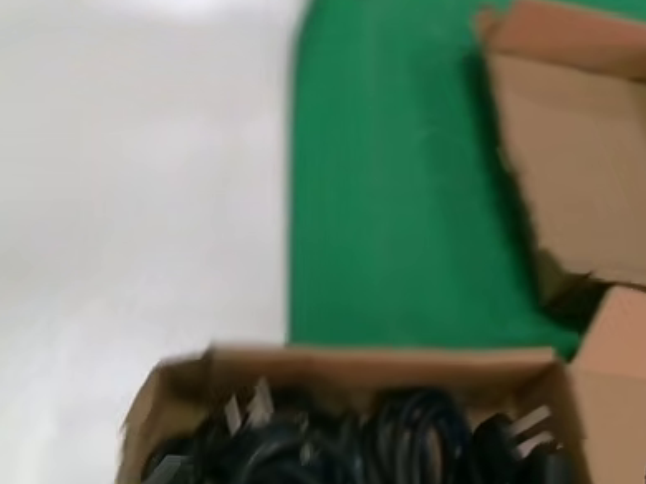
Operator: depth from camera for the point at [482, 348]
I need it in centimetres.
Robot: 39.0
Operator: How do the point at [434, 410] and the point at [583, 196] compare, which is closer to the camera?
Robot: point at [434, 410]
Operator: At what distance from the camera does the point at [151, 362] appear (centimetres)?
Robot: 34.4
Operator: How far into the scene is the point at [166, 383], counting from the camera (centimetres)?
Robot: 30.9
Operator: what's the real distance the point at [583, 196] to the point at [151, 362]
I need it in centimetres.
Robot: 32.7
